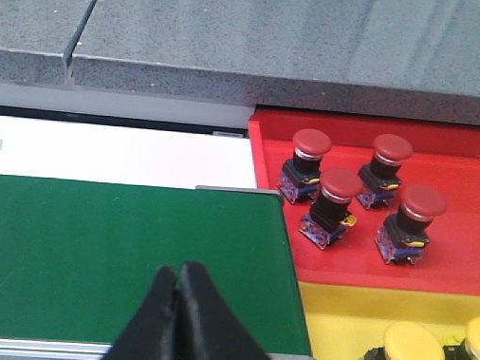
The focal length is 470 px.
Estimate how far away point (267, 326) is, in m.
0.318
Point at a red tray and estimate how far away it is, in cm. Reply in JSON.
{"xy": [447, 162], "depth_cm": 57.8}
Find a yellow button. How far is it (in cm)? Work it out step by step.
Pixel: (413, 350)
Endpoints: (385, 349), (442, 349)
Apparent span = 442 - 385 = 57 px
Real span ≈ 3.6 cm
Depth = focal length * real span / apparent span = 470 * 3.6 / 57 = 29.7 cm
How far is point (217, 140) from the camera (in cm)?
58.3
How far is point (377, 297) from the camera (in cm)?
39.7
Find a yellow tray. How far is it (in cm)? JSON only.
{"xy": [349, 317], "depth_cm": 40.4}
